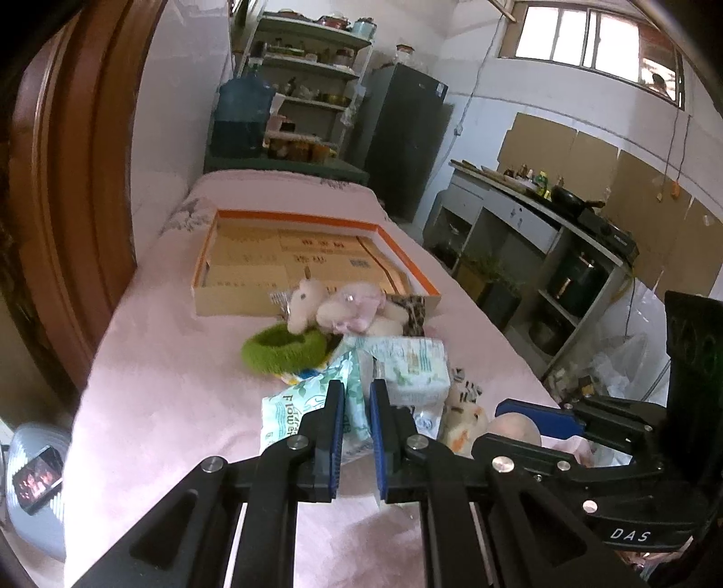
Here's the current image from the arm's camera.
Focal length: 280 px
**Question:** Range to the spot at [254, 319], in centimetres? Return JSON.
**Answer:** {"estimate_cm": 26.6}

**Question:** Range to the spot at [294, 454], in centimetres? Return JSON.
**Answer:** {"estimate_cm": 7.4}

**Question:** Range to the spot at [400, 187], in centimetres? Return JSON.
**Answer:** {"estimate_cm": 238.2}

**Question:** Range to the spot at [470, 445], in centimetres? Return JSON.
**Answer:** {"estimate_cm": 19.1}

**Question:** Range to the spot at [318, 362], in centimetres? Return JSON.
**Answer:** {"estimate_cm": 21.0}

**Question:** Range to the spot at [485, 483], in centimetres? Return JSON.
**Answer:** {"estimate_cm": 6.3}

